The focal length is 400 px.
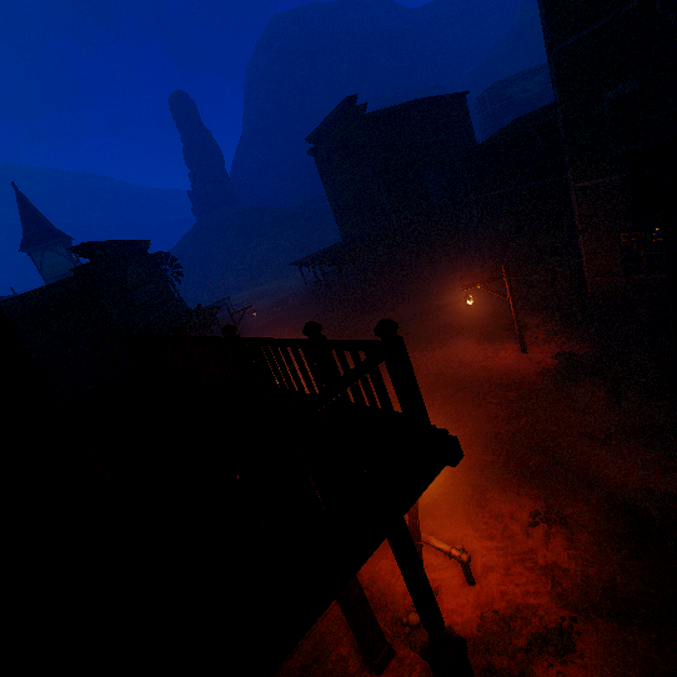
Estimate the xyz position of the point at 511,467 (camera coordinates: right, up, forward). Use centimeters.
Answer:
(414, -307, 939)

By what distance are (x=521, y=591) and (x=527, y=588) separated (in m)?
0.12

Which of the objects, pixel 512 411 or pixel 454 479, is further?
pixel 512 411

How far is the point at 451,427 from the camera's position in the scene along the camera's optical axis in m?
11.7

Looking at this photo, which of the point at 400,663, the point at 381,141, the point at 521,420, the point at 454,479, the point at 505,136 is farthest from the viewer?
the point at 381,141

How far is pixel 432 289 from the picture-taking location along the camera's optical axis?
2646 centimetres

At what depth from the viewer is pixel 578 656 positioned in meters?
5.61

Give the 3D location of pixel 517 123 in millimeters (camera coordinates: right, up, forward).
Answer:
(8523, 10262, 18428)

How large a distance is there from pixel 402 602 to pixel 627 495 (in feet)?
15.8

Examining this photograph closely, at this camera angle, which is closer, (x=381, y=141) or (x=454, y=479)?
(x=454, y=479)

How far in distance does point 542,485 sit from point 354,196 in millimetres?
25620

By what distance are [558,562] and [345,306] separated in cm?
2426

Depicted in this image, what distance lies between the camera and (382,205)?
87.1 ft

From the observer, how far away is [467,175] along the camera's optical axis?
21.0 m

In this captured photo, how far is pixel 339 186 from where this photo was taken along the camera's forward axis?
31.5 meters

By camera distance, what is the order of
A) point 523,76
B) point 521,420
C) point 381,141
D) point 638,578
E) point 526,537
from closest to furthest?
point 638,578
point 526,537
point 521,420
point 381,141
point 523,76

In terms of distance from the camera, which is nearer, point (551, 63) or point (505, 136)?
point (551, 63)

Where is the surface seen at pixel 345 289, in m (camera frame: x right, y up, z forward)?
(0.53, 3.63, 28.98)

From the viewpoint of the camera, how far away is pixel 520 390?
12.2 meters

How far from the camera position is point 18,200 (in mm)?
41466

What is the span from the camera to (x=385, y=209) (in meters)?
26.5

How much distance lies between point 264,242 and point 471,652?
69046 mm

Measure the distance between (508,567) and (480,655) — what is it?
5.24 ft
